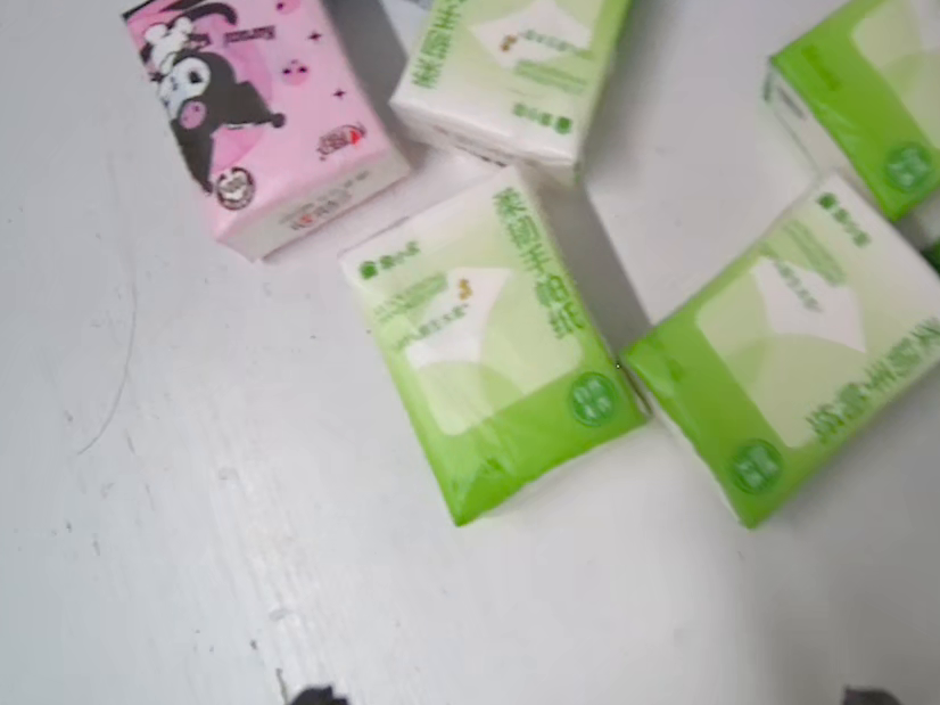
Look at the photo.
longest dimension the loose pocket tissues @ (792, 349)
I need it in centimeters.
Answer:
7.2 cm
